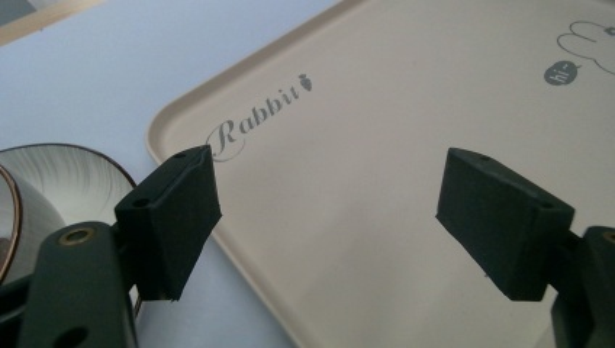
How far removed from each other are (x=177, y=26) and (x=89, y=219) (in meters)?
0.215

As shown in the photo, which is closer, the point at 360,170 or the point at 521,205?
the point at 521,205

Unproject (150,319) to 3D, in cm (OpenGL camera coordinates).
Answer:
(-8.3, -7.7, -16.5)

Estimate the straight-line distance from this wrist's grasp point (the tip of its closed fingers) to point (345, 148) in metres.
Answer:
0.108

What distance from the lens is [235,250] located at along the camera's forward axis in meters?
0.179

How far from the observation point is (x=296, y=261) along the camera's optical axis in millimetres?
174

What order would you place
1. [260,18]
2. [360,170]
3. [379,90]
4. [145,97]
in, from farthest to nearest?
[260,18] > [145,97] > [379,90] > [360,170]

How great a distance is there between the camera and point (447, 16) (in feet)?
0.928

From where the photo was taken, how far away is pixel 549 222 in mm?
71

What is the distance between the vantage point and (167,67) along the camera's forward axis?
0.921 ft

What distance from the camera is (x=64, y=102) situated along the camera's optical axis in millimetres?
266

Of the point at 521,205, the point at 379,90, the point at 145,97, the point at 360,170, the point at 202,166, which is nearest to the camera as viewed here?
the point at 521,205

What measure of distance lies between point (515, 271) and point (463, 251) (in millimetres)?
100

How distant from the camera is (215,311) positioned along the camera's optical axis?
0.166 m

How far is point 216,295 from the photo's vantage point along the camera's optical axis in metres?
0.170

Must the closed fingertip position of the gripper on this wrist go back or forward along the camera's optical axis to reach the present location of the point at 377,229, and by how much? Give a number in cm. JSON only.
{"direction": "forward", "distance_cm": 7.3}

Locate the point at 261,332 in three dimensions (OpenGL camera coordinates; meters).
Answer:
(-0.023, -0.080, -0.158)

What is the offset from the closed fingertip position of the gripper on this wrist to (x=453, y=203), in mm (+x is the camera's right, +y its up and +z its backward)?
(42, -14, 7)

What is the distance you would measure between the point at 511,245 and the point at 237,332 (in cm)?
13.4

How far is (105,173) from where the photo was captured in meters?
0.188

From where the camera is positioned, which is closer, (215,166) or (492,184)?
(492,184)

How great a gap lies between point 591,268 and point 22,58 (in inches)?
17.10

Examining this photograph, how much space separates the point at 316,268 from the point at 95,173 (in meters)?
0.148

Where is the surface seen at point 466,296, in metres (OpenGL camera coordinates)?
(0.080, -0.062, -0.158)

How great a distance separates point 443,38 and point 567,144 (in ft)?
0.420

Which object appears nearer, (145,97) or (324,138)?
(324,138)

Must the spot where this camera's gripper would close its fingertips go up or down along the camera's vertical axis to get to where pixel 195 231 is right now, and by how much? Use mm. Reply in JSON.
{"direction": "down", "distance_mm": 21}
